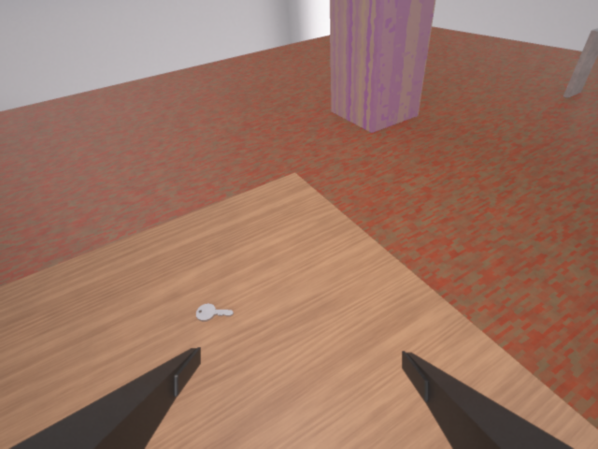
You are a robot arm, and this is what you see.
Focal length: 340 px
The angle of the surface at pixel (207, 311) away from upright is 89 deg.
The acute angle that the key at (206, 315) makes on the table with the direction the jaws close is 13 deg.
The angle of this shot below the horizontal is 40 deg.
